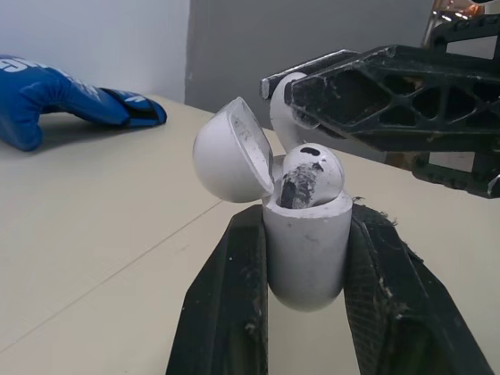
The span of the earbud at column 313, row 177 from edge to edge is 14 mm.
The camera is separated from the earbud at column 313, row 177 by 76 mm.
